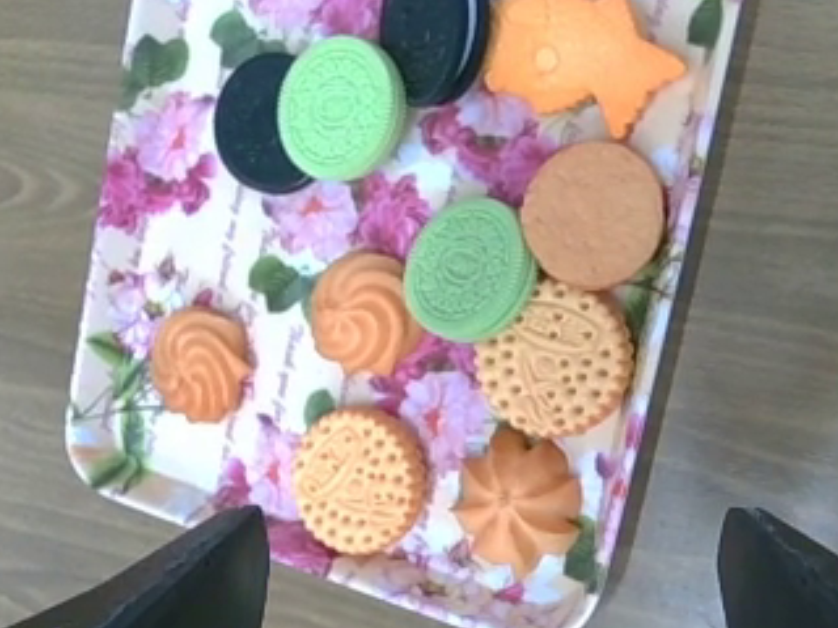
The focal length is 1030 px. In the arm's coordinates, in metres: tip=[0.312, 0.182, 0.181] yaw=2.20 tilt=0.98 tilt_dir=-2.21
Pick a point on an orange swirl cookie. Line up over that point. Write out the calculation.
Orange swirl cookie: at (365, 331)
Going straight down, the gripper lands at: (722, 493)
Offset right in the picture ~ -0.108 m
Offset up in the picture ~ 0.051 m
Picture right, in the arm's axes = (cos(yaw), sin(yaw)) = (cos(2.20), sin(2.20)) = (-0.589, 0.808)
Picture up, in the arm's axes = (-sin(yaw), cos(yaw)) = (-0.808, -0.589)
Move = offset right * picture right + offset up * picture up = -0.108 * (-0.589, 0.808) + 0.051 * (-0.808, -0.589) = (0.022, -0.117) m
Target = tip + move = (0.312, 0.182) + (0.022, -0.117) = (0.334, 0.065) m
Distance to move = sqrt(0.022**2 + (-0.117)**2) = 0.119 m
Lined up to begin with (within 0.02 m)? 0.119 >= 0.02, so no
